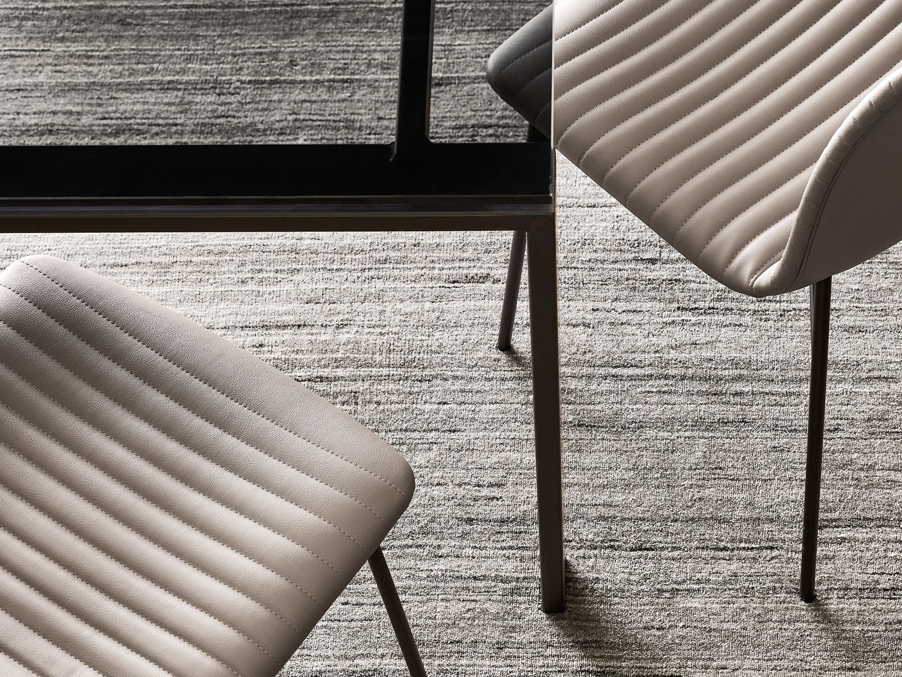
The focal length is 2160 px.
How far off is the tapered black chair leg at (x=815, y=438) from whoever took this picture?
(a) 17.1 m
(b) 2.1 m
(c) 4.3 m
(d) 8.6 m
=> (b)
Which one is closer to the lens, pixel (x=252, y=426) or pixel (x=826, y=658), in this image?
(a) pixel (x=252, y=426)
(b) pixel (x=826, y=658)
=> (a)
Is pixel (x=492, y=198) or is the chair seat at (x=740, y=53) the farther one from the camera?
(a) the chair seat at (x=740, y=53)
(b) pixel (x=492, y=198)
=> (a)
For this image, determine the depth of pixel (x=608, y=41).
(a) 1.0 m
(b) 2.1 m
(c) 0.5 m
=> (b)
